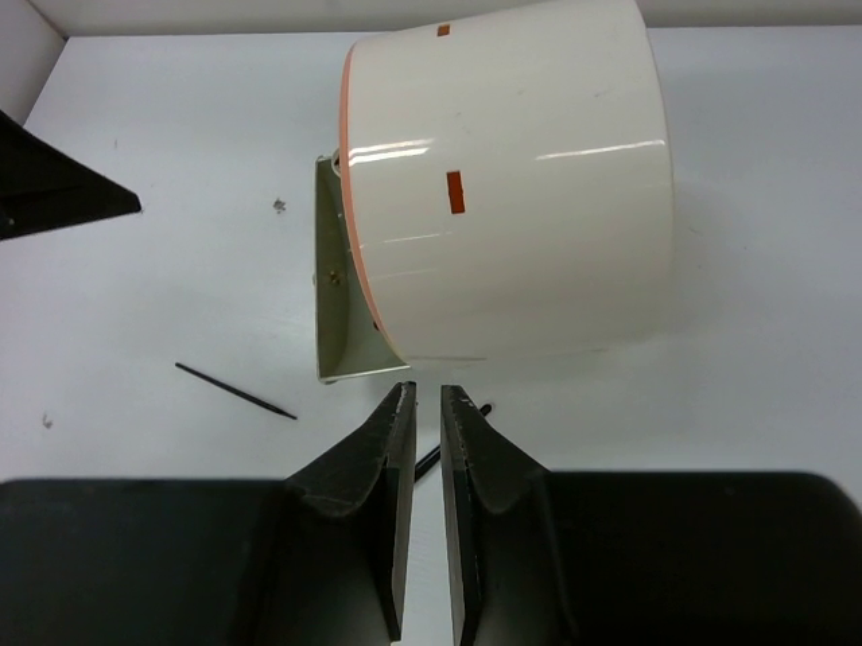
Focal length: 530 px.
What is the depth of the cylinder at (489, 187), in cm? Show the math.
Physical size ≈ 16.7 cm
Edge pixels: (345, 208), (670, 161)
Apparent size = √((670 − 345)² + (208 − 161)²) = 328 px
Distance = focal length × physical size ÷ apparent size = 530 × 16.7 ÷ 328 = 27.0 cm
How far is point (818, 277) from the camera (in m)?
0.445
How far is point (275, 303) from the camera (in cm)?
56.8
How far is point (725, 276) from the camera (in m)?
0.464
